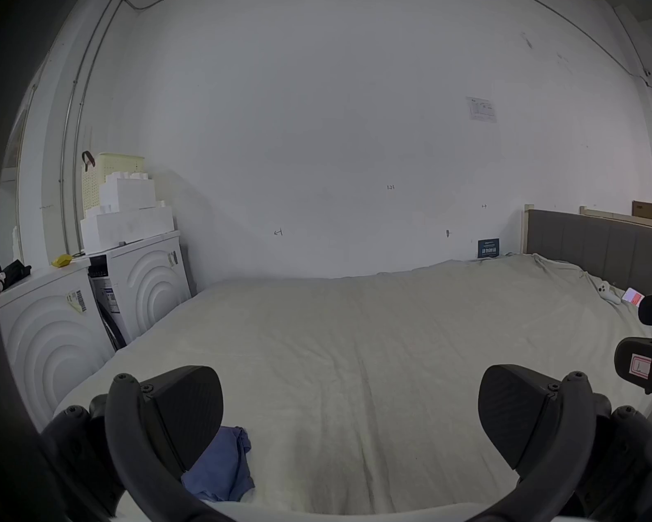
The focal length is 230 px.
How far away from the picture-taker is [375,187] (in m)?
1.21

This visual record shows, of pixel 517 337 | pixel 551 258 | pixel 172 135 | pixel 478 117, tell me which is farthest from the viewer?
pixel 172 135

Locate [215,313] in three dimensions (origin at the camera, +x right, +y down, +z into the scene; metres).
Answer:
(-0.454, 0.215, 0.879)

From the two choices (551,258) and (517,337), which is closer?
(517,337)

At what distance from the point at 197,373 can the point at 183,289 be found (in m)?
1.39

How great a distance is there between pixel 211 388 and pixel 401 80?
1.54 metres

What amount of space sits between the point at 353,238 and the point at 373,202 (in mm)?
229

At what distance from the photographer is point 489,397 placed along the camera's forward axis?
0.07 m

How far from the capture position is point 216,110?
114.0 centimetres

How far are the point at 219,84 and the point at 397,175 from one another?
125.6 cm

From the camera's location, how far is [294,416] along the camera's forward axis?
399mm

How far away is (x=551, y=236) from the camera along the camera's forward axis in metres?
0.89

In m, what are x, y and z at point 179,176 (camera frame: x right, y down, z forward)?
(-0.946, -0.521, 1.244)

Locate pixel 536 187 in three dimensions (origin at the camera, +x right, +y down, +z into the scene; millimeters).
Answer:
(1468, -510, 1124)

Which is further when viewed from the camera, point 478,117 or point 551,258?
point 478,117

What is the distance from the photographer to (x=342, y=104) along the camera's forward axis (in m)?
1.11

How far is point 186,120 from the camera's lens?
115.7cm

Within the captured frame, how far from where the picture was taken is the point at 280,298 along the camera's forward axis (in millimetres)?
1010

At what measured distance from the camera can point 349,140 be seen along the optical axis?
1159mm

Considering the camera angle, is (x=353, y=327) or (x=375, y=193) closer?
(x=353, y=327)

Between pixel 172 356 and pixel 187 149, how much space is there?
4.003 ft

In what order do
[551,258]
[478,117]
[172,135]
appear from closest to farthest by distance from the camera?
[551,258] → [478,117] → [172,135]

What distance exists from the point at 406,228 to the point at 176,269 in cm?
133.0
